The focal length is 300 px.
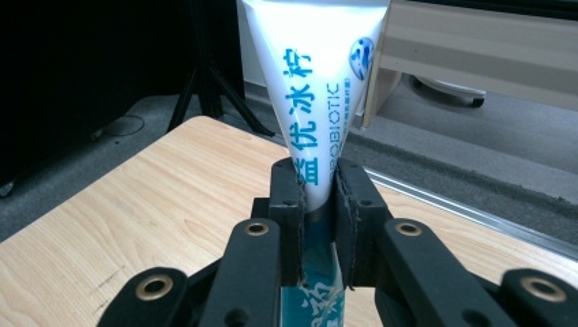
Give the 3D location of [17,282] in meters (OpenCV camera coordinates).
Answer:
(-0.286, 0.126, 0.311)

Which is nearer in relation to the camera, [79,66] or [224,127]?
[224,127]

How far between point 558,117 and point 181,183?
192.4cm

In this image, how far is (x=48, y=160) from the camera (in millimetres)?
1268

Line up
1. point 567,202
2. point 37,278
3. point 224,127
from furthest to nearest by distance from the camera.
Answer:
point 567,202
point 224,127
point 37,278

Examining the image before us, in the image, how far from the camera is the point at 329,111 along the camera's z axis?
0.083 meters

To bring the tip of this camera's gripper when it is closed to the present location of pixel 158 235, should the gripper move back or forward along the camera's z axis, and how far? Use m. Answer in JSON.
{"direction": "forward", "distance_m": 0.239}

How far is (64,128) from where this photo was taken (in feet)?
4.130

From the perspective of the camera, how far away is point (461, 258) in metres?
0.322

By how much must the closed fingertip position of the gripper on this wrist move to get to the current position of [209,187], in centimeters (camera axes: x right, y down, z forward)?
(-11.7, 2.7, 29.4)

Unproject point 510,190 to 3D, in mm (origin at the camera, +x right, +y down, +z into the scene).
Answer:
(892, 108, 1180)

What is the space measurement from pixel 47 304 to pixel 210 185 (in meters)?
0.207

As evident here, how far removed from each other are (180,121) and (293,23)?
1.394 meters

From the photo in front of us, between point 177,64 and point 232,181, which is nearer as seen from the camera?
point 232,181

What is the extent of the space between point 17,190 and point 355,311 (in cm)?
151.0

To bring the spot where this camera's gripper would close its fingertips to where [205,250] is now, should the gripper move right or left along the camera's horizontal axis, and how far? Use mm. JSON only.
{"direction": "left", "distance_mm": 103}

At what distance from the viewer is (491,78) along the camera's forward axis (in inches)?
42.81

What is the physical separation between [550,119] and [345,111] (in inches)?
77.35

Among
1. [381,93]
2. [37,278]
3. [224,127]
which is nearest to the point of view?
[37,278]

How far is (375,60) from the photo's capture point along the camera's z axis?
50.45 inches

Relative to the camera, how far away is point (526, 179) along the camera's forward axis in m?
1.212

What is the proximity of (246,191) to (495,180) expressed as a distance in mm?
1232

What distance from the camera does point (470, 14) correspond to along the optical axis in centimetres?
101.2

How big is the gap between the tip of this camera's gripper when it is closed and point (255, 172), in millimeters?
319

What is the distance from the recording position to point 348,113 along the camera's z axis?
8.5cm

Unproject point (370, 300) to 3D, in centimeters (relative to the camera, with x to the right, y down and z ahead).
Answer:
(8.1, 13.6, 29.1)

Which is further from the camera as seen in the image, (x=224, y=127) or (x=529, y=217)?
(x=529, y=217)
